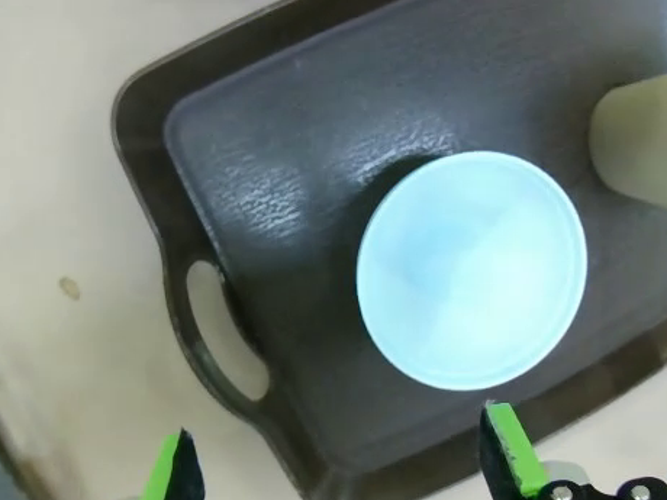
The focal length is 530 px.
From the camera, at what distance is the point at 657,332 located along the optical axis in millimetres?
329

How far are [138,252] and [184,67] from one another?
10.1 centimetres

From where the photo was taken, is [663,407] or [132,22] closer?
[132,22]

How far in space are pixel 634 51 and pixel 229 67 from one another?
0.875ft

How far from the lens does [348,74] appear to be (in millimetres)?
268

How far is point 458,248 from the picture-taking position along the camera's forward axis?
0.254 m

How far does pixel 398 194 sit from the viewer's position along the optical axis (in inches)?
9.74

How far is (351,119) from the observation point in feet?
0.896

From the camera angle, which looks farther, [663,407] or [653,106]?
[663,407]

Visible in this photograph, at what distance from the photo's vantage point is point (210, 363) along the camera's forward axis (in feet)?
0.904

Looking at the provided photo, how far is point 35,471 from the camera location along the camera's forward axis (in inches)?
11.28

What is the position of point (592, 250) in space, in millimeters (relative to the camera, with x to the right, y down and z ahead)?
(172, 1, 321)

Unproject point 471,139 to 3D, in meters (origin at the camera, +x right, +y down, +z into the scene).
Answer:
(0.079, -0.062, 0.287)

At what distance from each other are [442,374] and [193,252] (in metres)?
0.143

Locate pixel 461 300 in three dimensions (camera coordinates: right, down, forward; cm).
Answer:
(6.4, 2.5, 25.8)

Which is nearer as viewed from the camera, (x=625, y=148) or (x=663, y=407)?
(x=625, y=148)

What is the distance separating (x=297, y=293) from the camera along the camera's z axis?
0.290 metres

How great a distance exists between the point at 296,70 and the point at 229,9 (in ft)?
0.156

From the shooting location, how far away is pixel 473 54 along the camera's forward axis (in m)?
0.279

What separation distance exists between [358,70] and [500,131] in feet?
0.297

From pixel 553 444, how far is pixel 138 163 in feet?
1.142
